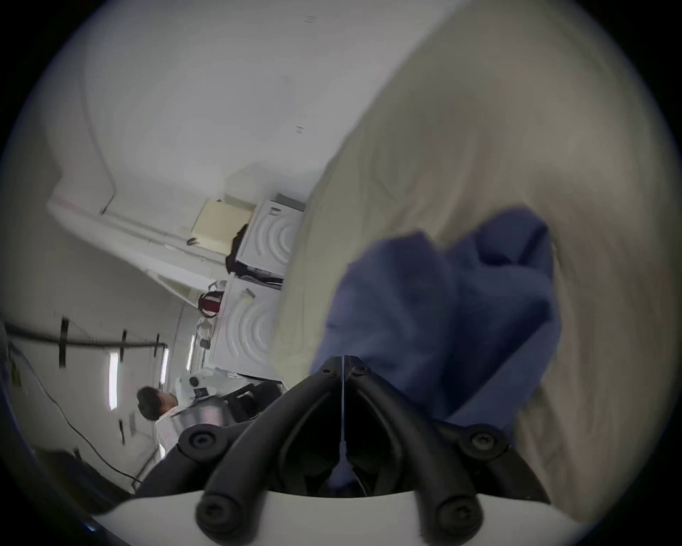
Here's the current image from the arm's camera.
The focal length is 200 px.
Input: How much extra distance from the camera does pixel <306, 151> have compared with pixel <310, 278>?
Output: 527 mm.
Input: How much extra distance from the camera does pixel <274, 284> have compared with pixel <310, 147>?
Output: 218 mm.
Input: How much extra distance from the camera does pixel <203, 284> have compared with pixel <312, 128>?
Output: 1024 mm.
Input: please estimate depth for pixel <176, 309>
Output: 3418 mm.
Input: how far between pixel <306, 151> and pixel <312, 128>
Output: 182 mm.
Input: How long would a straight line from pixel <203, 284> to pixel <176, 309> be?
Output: 2564 mm.
